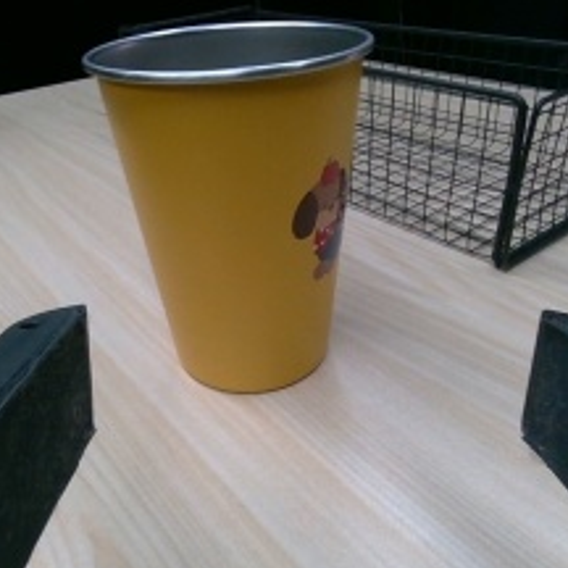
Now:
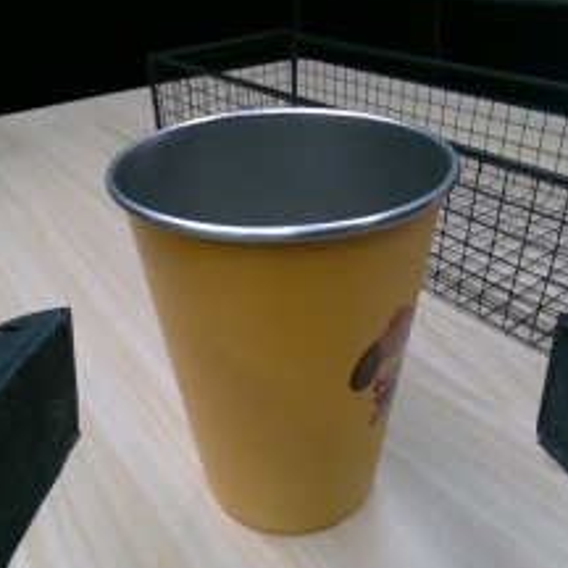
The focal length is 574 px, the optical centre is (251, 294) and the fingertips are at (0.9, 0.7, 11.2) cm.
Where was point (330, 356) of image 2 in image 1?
[273, 199]
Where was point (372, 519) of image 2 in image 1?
[325, 380]
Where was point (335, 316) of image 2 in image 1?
[275, 159]
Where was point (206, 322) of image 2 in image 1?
[169, 172]
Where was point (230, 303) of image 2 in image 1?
[188, 149]
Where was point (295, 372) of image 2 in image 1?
[246, 215]
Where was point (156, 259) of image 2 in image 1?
[123, 119]
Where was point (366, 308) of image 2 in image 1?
[301, 155]
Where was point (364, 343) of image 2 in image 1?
[301, 190]
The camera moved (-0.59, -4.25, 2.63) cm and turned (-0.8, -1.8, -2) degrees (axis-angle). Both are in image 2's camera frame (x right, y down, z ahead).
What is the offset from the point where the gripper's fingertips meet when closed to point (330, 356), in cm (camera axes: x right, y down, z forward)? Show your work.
In image 1: (273, 199)
Lens distortion: small
Corrected for the turn = (273, 199) rotated by (0.8, 1.8, 2) degrees = (295, 192)
Shift in y = 192 − 356 = -164 px
Pixels from centre = 192 − 294 = -102 px
Depth = (focal length × move down − pixels from centre × move ahead) ÷ shift = (574 × (-4.25) − (-102) × 2.63) ÷ (-164) = (-2439.5 − (-268.26)) ÷ (-164) = -2171.24 ÷ (-164) = 13.2 cm
Right of the camera = (x − centre x) × depth ÷ focal length = (330 − 251) × 13.2 ÷ 574 = 1.8 cm
Down from the camera = (y − centre y) × depth ÷ focal length = (356 − 294) × 13.2 ÷ 574 = 1.4 cm
Offset = (right, down, depth) − fingertips = (1.8, 1.4, 13.2) − (0.9, 0.7, 11.2) = (0.9, 0.7, 2.0) cm
Between the fingers? no
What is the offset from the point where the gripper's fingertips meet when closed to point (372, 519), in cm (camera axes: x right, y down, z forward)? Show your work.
In image 1: (325, 380)
Lens distortion: small
Corrected for the turn = (325, 380) rotated by (0.8, 1.8, 2) degrees = (340, 375)
Shift in y = 375 − 519 = -144 px
Pixels from centre = 375 − 294 = 81 px
Depth = (focal length × move down − pixels from centre × move ahead) ÷ shift = (574 × (-4.25) − 81 × 2.63) ÷ (-144) = (-2439.5 − 213.03) ÷ (-144) = -2652.53 ÷ (-144) = 18.4 cm
Right of the camera = (x − centre x) × depth ÷ focal length = (372 − 251) × 18.4 ÷ 574 = 3.9 cm
Down from the camera = (y − centre y) × depth ÷ focal length = (519 − 294) × 18.4 ÷ 574 = 7.2 cm
Offset = (right, down, depth) − fingertips = (3.9, 7.2, 18.4) − (0.9, 0.7, 11.2) = (3.0, 6.5, 7.2) cm
Between the fingers? no
